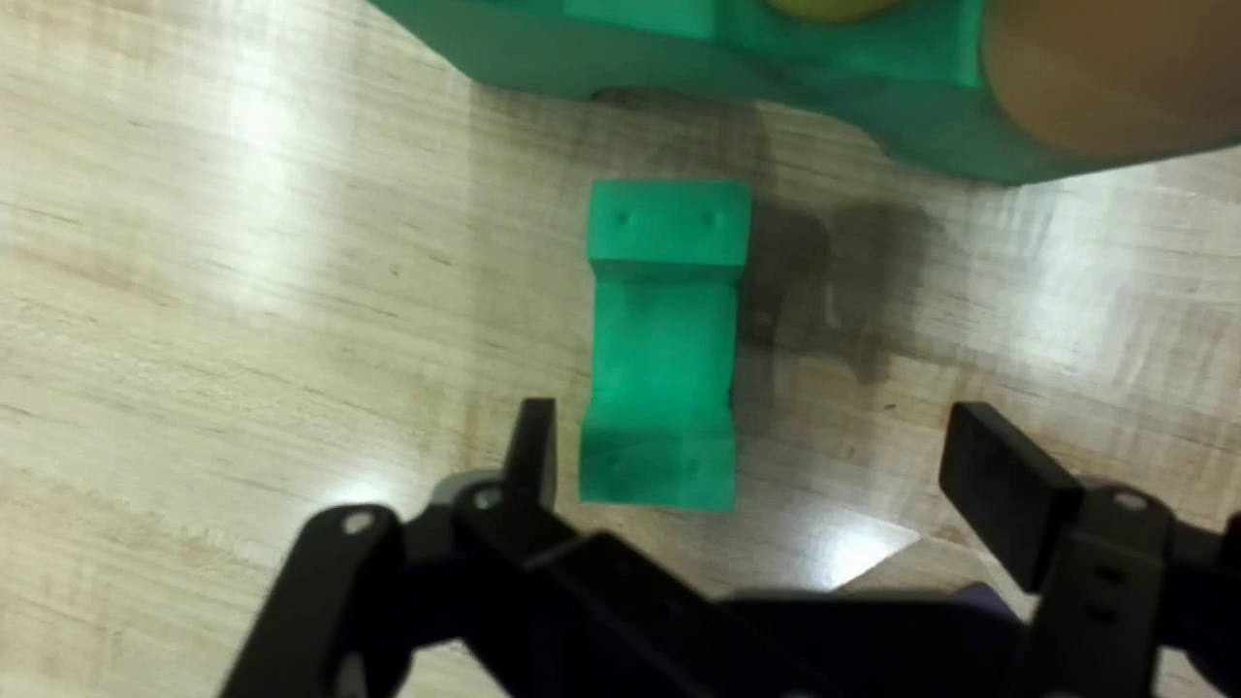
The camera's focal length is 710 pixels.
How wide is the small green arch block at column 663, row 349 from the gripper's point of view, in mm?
36
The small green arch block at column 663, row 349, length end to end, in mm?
76
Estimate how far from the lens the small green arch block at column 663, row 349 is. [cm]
18.0
